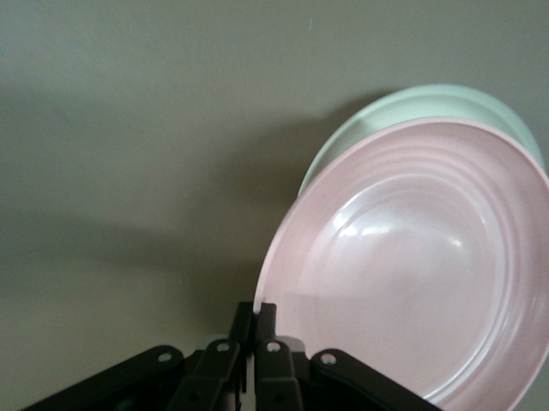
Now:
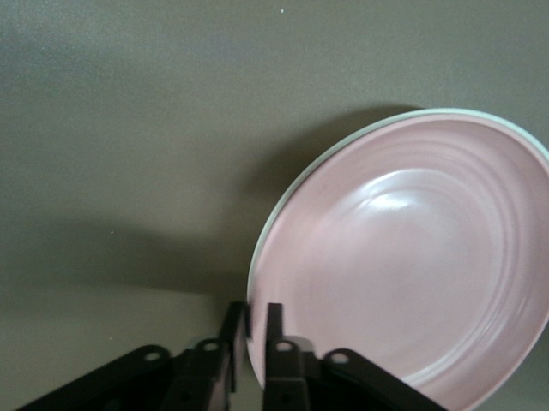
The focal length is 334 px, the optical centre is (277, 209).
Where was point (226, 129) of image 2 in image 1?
[272, 113]
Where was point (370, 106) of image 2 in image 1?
[376, 93]
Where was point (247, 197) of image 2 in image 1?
[287, 164]
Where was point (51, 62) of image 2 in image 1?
[152, 68]
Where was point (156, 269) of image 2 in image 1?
[219, 222]
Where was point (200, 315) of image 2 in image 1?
[251, 260]
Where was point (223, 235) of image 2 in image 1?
[269, 194]
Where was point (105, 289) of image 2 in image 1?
[180, 239]
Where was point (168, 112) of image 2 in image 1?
[231, 101]
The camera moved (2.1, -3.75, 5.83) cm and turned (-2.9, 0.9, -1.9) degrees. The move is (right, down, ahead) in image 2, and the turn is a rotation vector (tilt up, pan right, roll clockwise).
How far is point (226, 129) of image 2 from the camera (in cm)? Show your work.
Match in image 1: (272, 113)
Lens distortion: small
Corrected for the turn = (272, 113) rotated by (2.9, -0.9, 1.9) degrees = (270, 94)
Parallax in x = 270 - 226 = 44 px
Pixels from centre = 270 - 277 = -7 px
Depth = (focal length * move right - pixels from centre * move ahead) / parallax = (334 * 2.1 - (-7) * 5.83) / 44 = (701.4 - (-40.81)) / 44 = 742.21 / 44 = 16.9 cm
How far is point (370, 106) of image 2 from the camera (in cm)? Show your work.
Match in image 1: (376, 93)
Lens distortion: small
Corrected for the turn = (376, 93) rotated by (2.9, -0.9, 1.9) degrees = (376, 78)
Parallax in y = 78 - 106 = -28 px
Pixels from centre = 78 - 209 = -131 px
Depth = (focal length * move down - pixels from centre * move ahead) / parallax = (334 * (-3.75) - (-131) * 5.83) / (-28) = (-1252.5 - (-763.73)) / (-28) = -488.77 / (-28) = 17.5 cm
